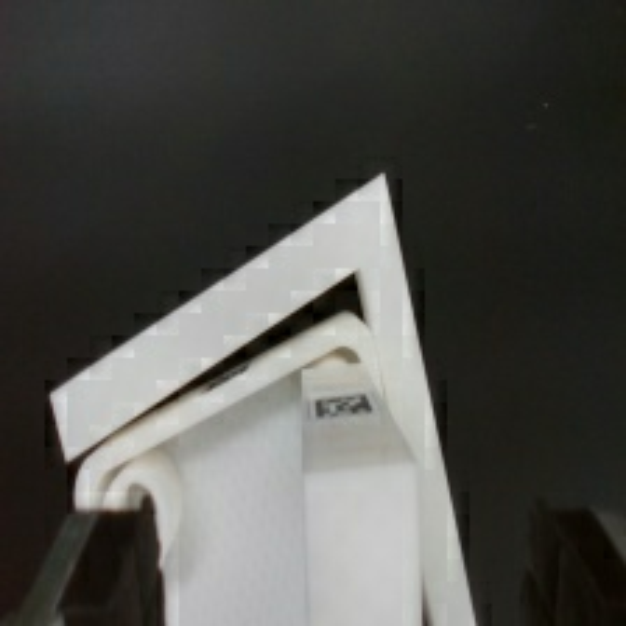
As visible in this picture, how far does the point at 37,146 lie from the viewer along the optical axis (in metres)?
0.23

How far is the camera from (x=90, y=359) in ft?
0.79

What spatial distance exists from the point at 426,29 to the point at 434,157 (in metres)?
0.04

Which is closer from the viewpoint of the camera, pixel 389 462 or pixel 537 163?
pixel 389 462

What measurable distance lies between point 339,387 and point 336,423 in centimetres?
4.0

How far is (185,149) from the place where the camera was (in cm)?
23.8

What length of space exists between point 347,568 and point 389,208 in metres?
0.12

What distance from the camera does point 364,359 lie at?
220mm

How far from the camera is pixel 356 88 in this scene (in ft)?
0.79

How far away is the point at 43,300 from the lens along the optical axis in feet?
0.78

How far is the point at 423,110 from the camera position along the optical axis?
9.50 inches

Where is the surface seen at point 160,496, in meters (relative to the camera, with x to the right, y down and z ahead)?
(-0.076, 0.051, 0.214)

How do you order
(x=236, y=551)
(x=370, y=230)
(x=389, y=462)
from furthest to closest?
(x=236, y=551), (x=370, y=230), (x=389, y=462)

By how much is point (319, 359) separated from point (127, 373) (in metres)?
0.10

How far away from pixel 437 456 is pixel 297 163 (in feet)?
0.37

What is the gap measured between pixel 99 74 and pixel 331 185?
0.13 m

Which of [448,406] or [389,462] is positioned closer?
[389,462]

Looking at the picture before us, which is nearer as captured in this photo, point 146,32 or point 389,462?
point 389,462

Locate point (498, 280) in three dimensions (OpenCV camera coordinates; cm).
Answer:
(10.1, -0.9, 24.6)

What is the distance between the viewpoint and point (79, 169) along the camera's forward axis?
0.776ft

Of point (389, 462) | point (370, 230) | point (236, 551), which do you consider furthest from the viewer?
point (236, 551)

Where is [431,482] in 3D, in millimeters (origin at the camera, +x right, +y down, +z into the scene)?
(57, 49, 221)

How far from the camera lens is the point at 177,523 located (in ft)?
0.75
